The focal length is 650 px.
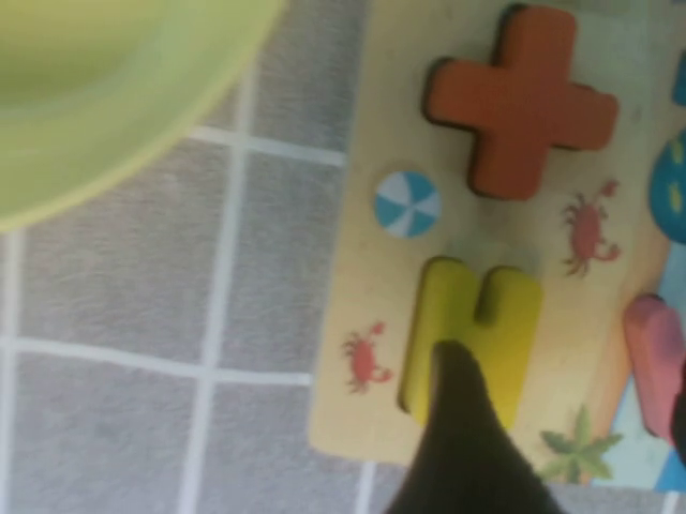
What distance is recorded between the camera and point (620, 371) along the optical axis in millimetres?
146

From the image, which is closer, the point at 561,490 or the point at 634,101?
the point at 634,101

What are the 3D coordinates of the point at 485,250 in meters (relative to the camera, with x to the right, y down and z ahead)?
(0.031, -0.003, 0.135)

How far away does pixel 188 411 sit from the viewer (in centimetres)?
13.9

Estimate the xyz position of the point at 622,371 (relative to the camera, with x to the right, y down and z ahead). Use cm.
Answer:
(6.4, 2.4, 14.6)

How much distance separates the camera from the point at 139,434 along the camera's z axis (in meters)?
0.139

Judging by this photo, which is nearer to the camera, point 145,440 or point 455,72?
point 455,72

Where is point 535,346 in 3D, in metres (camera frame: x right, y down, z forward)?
(0.044, 0.018, 0.141)

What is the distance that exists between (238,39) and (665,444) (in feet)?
0.437

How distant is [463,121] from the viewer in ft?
0.399

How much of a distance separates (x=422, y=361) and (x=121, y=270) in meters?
0.064

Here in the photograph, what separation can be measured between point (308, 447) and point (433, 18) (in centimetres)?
9.3

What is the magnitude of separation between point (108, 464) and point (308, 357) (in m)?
0.048

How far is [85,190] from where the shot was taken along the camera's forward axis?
0.266 feet

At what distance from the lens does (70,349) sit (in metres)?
0.133

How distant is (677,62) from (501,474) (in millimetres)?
100

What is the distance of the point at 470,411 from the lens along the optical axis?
87 mm

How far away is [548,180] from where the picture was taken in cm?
13.2

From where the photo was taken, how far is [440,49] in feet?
0.407

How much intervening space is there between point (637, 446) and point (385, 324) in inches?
2.66

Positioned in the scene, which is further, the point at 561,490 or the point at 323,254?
the point at 561,490
